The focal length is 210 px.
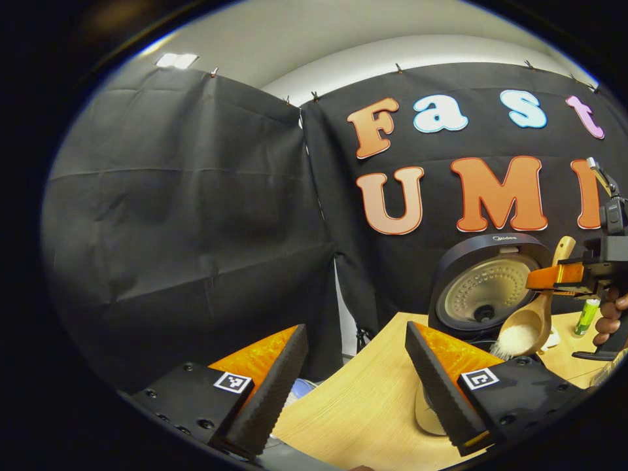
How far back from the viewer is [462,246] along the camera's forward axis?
0.257m

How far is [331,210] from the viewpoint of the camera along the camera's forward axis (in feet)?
3.672

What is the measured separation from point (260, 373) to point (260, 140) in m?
0.993

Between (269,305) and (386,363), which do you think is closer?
(386,363)

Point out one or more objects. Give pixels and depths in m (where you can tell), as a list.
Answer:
- pale wood tabletop (363,400)
- wooden spoon (530,320)
- rice cooker (487,288): 0.256 m

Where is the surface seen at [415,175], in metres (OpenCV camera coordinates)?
(0.413, -0.288, 0.760)

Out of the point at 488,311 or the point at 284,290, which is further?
the point at 284,290

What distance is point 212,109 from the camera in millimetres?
619

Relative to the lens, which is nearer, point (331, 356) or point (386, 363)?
point (386, 363)

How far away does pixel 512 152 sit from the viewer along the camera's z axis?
0.436m

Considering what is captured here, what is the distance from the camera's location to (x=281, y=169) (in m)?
0.954

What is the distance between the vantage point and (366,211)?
0.985 m

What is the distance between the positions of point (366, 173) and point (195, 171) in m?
0.751

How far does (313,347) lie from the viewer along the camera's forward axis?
0.997 metres

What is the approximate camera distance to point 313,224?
3.593ft

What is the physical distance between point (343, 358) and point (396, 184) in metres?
1.392

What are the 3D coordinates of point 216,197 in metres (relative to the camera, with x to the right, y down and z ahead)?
(-0.342, -0.148, 0.661)

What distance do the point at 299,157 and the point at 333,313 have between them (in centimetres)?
103.9
